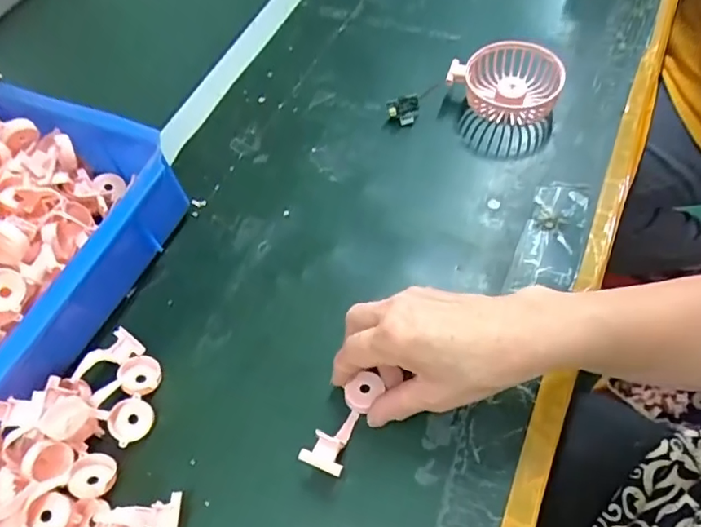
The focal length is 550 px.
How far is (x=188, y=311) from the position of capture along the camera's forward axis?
0.448m

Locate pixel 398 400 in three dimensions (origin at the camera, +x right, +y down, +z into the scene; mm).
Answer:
(31, 89, 352)

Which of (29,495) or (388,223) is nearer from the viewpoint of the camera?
(29,495)

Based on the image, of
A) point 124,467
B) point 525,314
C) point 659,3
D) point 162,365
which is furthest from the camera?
point 659,3

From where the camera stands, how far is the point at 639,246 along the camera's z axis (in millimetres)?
879

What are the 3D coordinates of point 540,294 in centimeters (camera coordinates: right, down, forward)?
(11.9, 1.9, 33.8)

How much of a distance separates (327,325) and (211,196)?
0.559 ft

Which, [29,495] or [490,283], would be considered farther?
[490,283]

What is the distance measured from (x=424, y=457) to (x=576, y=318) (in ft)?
0.450

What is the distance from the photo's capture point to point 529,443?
1.182 ft

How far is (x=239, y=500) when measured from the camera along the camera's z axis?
14.33 inches

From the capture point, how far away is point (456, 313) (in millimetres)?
330

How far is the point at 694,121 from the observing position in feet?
2.134

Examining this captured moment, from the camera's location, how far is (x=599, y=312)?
1.067 feet

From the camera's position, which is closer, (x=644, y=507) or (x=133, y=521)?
(x=133, y=521)

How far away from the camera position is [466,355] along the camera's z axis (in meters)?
0.315

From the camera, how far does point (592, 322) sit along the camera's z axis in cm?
31.8

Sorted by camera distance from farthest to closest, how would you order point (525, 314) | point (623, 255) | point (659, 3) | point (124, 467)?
point (623, 255)
point (659, 3)
point (124, 467)
point (525, 314)

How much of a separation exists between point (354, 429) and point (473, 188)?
0.751 feet

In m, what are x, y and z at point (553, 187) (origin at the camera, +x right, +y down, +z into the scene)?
(0.175, -0.066, 0.470)

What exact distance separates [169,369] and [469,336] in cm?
23.3

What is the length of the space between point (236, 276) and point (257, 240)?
39 millimetres

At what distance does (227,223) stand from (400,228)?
0.501 ft
